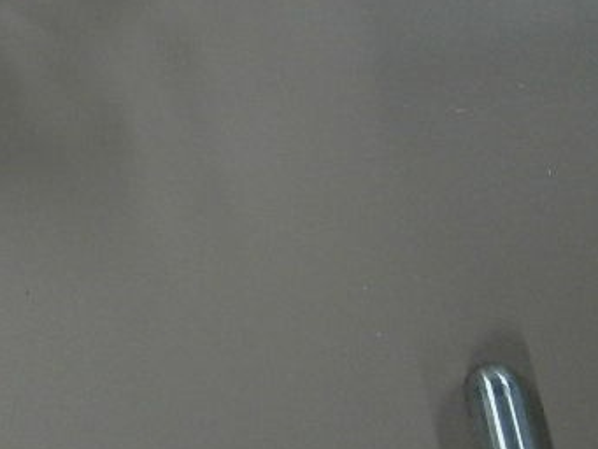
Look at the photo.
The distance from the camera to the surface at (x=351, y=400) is 36.1 cm.
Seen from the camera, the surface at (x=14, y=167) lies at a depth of 35.5 cm.
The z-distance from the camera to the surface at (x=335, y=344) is 36.3 cm.
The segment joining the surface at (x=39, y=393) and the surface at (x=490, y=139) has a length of 23.0 cm.
